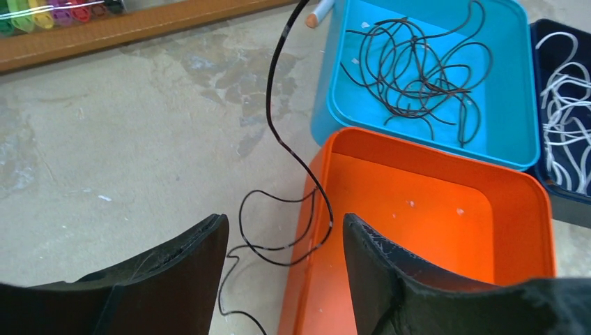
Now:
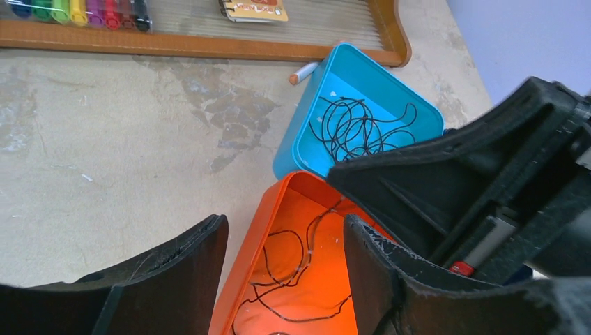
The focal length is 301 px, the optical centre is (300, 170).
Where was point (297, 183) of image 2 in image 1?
[345, 144]
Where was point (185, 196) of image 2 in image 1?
[216, 193]
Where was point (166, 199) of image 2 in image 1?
[196, 202]
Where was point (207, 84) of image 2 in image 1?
[210, 57]
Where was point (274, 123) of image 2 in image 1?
[301, 81]
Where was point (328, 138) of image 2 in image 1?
[372, 80]
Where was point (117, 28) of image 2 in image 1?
[88, 18]
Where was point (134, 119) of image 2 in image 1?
[138, 120]
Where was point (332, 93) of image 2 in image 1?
[364, 25]
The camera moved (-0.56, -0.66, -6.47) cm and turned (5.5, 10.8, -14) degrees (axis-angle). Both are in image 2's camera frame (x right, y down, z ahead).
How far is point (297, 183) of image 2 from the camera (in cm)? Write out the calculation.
Match in image 1: (345, 144)
Lens distortion: small
Corrected for the turn = (345, 144) rotated by (-5.5, -10.8, 14) degrees = (290, 178)
Shift in x = 290 - 297 = -7 px, too small to triangulate
Estimated depth ≈ 31.2 cm
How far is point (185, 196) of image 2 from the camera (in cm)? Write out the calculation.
Match in image 1: (216, 193)
Lens distortion: small
Corrected for the turn = (216, 193) rotated by (-5.5, -10.8, 14) degrees = (143, 195)
Shift in x = 143 - 185 = -42 px
Pixels from centre = 143 - 300 = -157 px
Depth = (focal length * move right - pixels from centre * move ahead) / shift = (301 * (-0.56) - (-157) * (-6.47)) / (-42) = (-168.56 - 1015.79) / (-42) = -1184.35 / (-42) = 28.2 cm
